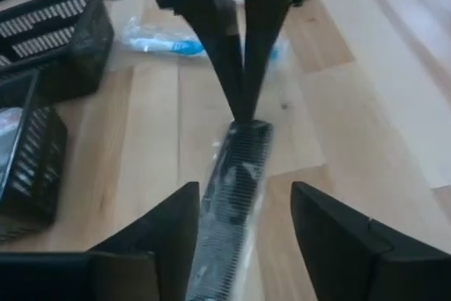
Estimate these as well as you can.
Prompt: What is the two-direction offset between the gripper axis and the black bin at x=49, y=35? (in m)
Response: Left by 0.202 m; up by 0.061 m.

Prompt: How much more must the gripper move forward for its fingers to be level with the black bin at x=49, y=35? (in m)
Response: Approximately 0.236 m.

